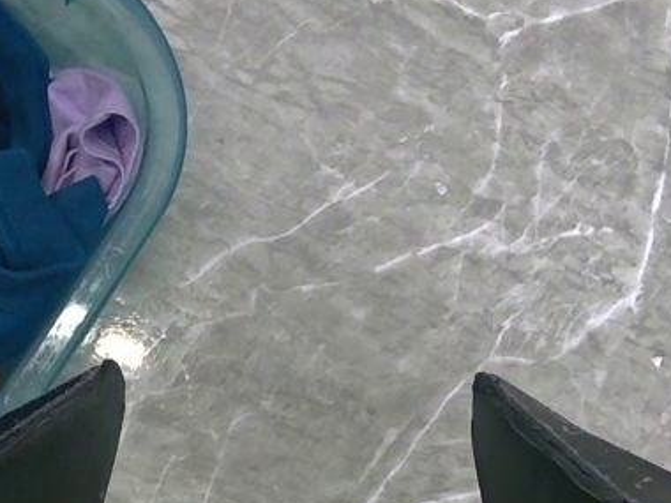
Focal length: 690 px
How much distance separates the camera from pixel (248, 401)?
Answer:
334 millimetres
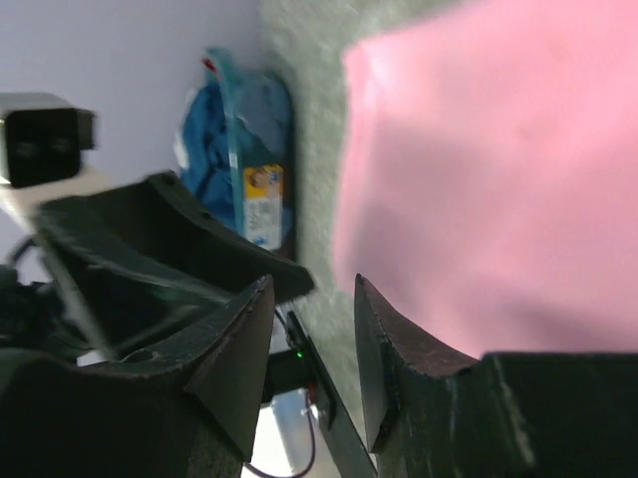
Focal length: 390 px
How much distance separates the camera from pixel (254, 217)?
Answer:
514 millimetres
